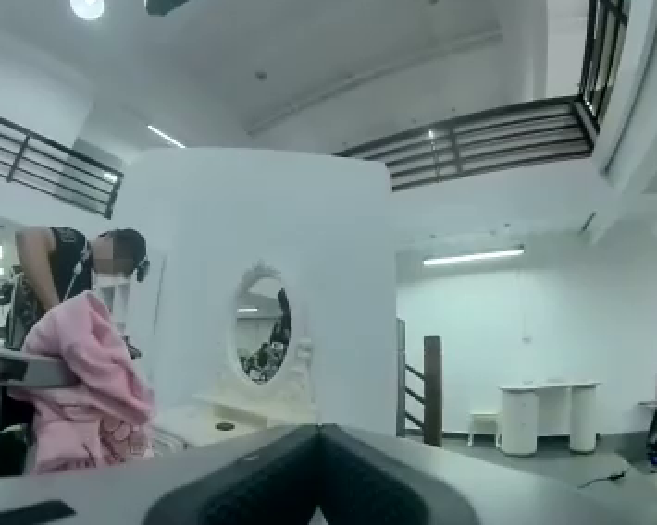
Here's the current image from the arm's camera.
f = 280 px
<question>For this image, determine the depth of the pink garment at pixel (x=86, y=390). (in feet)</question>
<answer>0.7</answer>
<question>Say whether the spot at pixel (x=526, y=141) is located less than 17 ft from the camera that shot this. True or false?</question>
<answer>True.</answer>
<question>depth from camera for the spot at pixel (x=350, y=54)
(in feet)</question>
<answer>15.3</answer>
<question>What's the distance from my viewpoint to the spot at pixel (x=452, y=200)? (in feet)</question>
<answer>9.1</answer>
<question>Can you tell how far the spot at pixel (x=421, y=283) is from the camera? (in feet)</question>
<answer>12.8</answer>
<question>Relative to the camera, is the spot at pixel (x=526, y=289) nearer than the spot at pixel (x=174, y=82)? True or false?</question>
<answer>True.</answer>
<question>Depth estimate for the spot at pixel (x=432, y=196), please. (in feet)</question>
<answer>9.5</answer>
